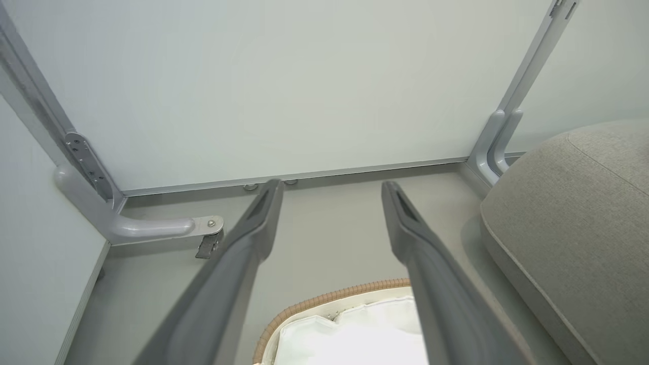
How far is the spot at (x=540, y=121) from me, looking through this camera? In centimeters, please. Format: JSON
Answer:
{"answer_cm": 72.4}
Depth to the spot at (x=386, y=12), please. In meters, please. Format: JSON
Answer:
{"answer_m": 0.430}
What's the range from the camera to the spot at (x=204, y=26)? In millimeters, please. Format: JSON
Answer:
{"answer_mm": 380}
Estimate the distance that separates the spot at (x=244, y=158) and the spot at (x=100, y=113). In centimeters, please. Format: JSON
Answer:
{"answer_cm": 26.8}
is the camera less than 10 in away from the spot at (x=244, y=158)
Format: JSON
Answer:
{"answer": false}
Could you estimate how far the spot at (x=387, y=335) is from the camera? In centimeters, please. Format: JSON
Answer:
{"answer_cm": 39.0}
